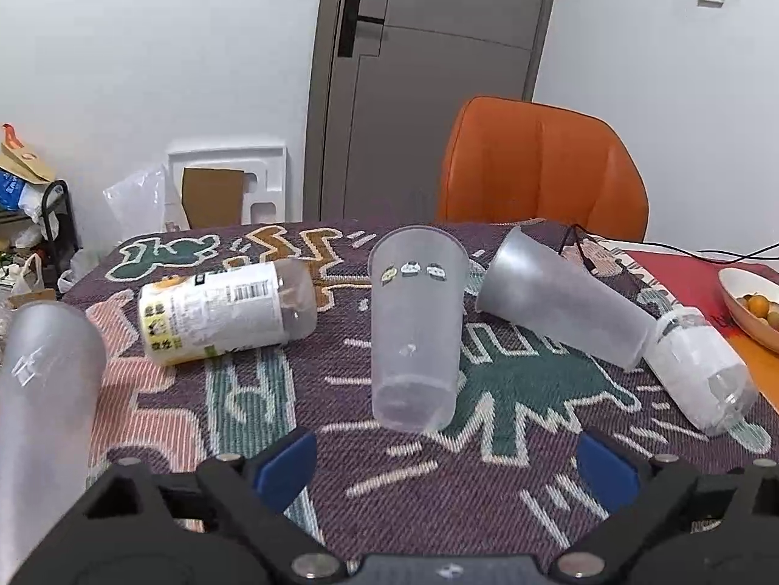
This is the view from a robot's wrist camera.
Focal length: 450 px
- Is the labelled cup located at 417,266's width under 4 cm? Write 1 for yes and 0 for no.
- 0
- Can you see whether the labelled bottle located at 205,315 or the labelled cup located at 417,266 is farther from the camera? Reply in plain English.
- the labelled cup
